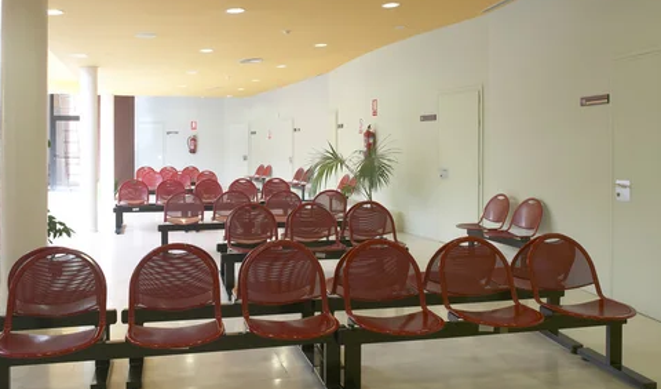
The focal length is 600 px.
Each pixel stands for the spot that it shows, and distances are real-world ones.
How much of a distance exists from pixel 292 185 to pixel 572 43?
8563 millimetres

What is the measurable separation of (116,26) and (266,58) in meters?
3.41

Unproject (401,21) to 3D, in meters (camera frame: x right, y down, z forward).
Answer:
(0.90, -2.19, 7.62)

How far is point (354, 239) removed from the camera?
626 cm

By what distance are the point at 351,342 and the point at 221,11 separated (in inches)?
183

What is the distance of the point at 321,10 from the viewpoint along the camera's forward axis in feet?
22.4

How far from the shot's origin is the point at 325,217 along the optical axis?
6.16 metres

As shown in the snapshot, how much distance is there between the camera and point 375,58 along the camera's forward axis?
11.2m

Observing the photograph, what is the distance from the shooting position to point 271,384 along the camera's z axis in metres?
3.79

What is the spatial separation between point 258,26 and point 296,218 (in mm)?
2945

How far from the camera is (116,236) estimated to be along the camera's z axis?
10076 millimetres

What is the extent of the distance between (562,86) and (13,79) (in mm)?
5331

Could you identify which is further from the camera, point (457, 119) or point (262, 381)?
point (457, 119)

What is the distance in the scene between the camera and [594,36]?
6035 mm

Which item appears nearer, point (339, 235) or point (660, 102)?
point (660, 102)

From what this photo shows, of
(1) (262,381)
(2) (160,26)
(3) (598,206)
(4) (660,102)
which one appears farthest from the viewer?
(2) (160,26)

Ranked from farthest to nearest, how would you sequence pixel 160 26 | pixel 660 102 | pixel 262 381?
pixel 160 26 → pixel 660 102 → pixel 262 381

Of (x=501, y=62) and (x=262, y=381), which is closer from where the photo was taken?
(x=262, y=381)

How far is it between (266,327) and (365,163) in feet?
22.6

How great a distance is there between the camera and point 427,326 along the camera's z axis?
347 centimetres

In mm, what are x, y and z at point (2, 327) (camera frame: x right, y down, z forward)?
(-1874, 758, 3402)

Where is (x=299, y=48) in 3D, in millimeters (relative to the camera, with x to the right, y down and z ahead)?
(-496, -2320, 9563)

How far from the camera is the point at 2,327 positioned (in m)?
3.40
